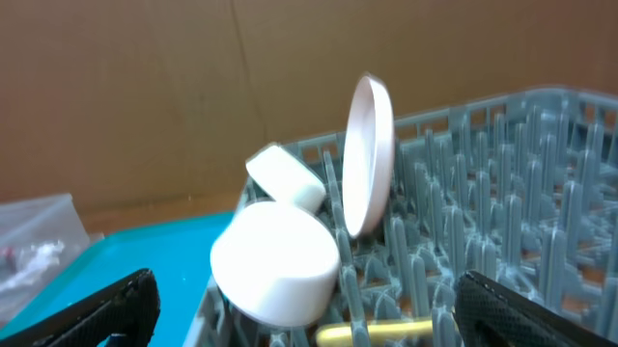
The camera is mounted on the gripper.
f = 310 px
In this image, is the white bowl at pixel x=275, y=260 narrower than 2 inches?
no

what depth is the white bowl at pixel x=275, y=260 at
0.241 metres

